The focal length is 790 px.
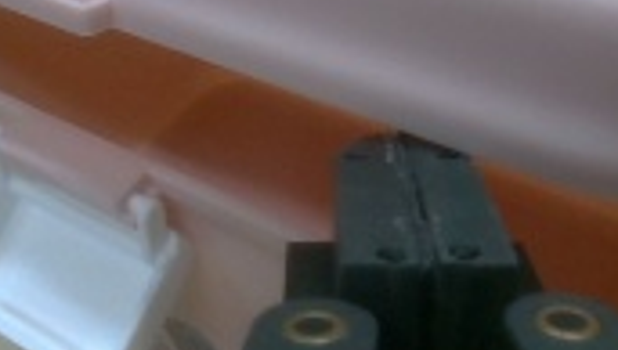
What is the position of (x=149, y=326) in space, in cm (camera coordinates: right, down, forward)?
(-2.9, 2.8, 14.5)

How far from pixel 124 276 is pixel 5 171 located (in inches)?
1.28

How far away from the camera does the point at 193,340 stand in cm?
18.3

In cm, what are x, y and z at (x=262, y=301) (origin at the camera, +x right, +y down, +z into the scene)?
(-0.9, 2.3, 14.7)

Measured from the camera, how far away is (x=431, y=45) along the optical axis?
86mm

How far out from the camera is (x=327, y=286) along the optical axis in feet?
0.272

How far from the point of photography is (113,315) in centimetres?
14.8

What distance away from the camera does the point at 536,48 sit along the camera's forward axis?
0.261ft

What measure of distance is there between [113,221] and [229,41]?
0.054m

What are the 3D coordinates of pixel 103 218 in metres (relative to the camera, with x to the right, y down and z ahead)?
(-0.037, 0.008, 0.143)

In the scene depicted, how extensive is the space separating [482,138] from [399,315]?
0.023 metres

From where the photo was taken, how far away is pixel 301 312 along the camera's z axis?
0.072 meters

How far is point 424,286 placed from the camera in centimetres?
7.9

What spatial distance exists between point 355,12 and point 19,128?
0.087 m

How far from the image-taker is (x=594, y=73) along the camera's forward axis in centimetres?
7.8

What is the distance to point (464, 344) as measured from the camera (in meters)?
0.078
